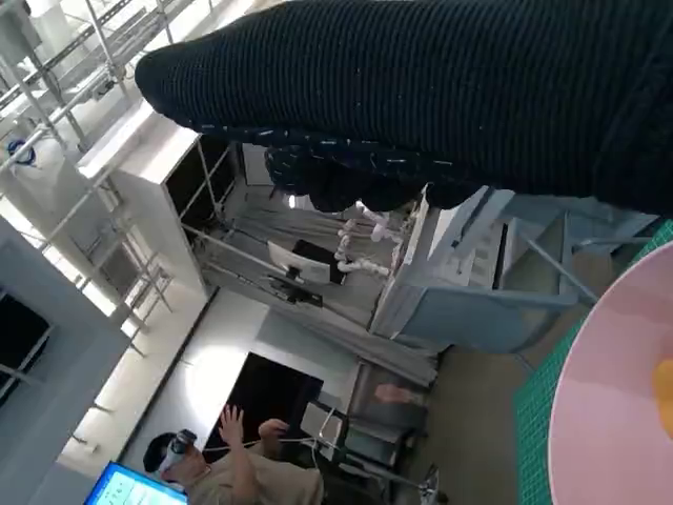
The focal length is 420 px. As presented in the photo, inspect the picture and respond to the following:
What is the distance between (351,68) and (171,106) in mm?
41

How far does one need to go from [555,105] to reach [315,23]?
0.044m

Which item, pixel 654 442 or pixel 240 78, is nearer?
pixel 240 78

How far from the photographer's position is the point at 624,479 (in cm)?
22.6

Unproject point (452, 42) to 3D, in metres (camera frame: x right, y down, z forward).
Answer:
(0.019, -0.034, 0.069)

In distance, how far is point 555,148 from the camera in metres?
0.066

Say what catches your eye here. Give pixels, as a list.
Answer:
- person [226, 467]

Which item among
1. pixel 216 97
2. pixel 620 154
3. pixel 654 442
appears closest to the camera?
pixel 620 154

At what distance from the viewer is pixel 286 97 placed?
0.080m

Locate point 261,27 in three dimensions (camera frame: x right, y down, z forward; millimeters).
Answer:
(-14, -43, 81)

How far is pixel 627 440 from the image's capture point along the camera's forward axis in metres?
0.238

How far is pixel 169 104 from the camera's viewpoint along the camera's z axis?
90 millimetres

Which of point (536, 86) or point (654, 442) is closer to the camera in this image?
point (536, 86)

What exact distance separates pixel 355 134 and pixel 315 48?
0.017 meters

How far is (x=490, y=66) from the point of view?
0.067 m

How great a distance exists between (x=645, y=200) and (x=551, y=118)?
0.019m

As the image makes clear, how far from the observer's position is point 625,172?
2.42 inches

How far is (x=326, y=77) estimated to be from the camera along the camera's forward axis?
0.076m
